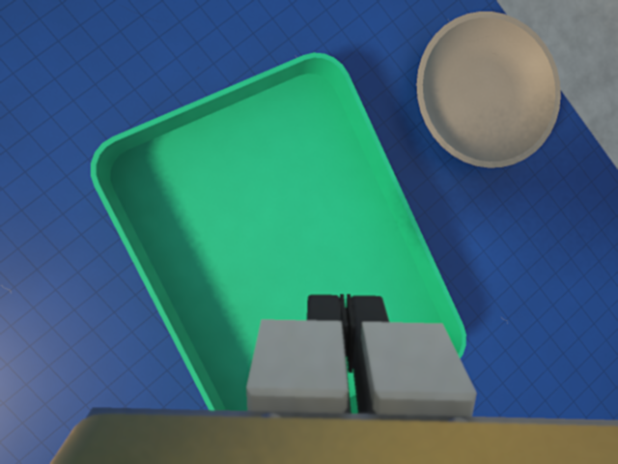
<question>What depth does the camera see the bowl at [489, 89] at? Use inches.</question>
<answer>I'd say 8.8 in.</answer>
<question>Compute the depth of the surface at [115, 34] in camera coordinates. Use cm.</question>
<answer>20.0 cm or so.</answer>
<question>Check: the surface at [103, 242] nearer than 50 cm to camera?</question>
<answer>yep</answer>
